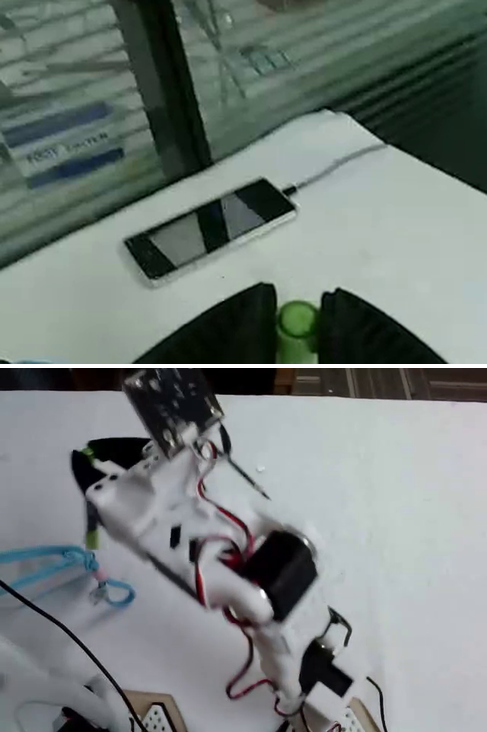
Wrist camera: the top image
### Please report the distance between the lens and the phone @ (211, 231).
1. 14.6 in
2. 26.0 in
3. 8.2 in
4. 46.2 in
2

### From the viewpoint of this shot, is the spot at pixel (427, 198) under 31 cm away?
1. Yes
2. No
2

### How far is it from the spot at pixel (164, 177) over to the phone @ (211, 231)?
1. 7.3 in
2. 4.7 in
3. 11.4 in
1

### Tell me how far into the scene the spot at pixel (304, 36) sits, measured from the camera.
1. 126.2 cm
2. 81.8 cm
2

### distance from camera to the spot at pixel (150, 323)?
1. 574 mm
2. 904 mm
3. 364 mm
1

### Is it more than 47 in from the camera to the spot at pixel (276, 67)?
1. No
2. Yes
1

